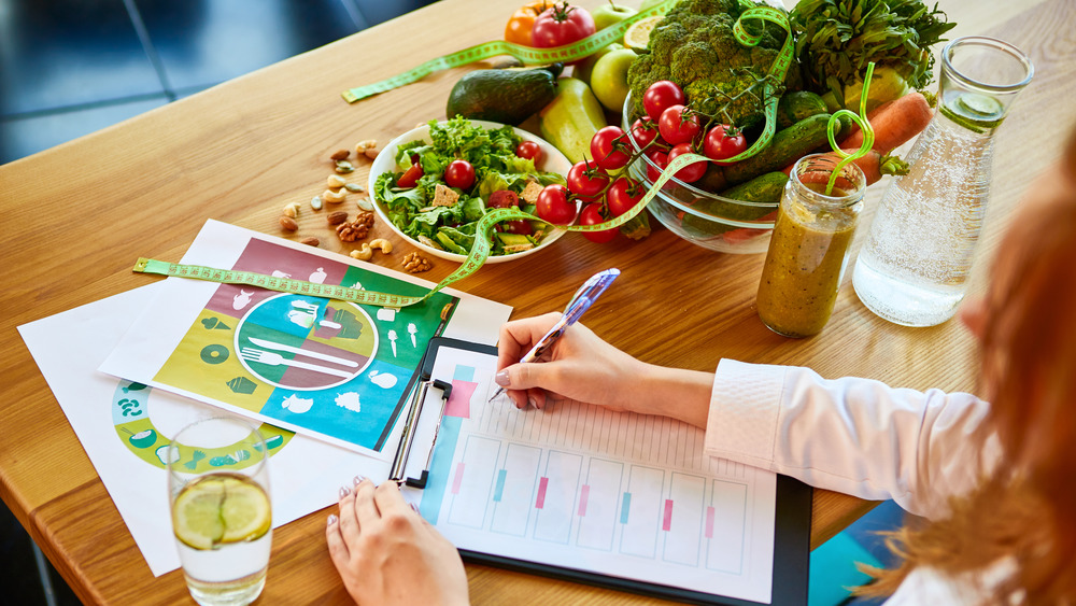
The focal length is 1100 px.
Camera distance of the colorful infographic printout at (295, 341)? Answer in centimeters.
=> Roughly 93.6 cm
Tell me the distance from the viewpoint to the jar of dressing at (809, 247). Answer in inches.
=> Roughly 34.9 in
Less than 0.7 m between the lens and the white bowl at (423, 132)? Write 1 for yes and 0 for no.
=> 0
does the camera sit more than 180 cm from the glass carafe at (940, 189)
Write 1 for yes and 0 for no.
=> 0
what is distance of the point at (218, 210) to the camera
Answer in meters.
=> Roughly 1.050 m
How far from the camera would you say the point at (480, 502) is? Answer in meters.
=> Roughly 0.827 m
